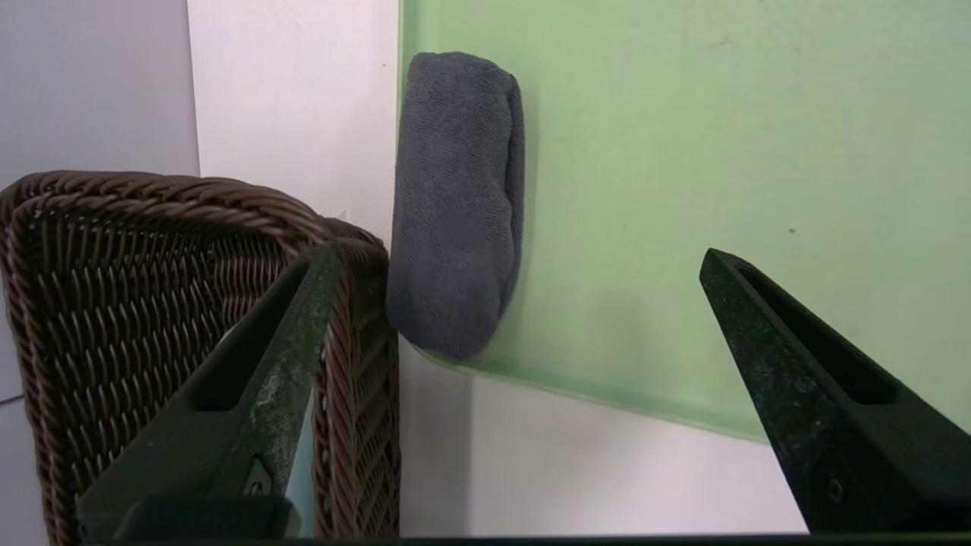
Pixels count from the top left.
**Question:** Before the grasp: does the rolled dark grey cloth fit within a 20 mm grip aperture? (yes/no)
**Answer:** no

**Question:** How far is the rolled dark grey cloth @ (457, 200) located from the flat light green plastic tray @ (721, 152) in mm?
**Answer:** The 3D distance between the rolled dark grey cloth and the flat light green plastic tray comes to 109 mm.

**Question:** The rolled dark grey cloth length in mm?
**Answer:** Taking its longest dimension, the rolled dark grey cloth measures about 128 mm.

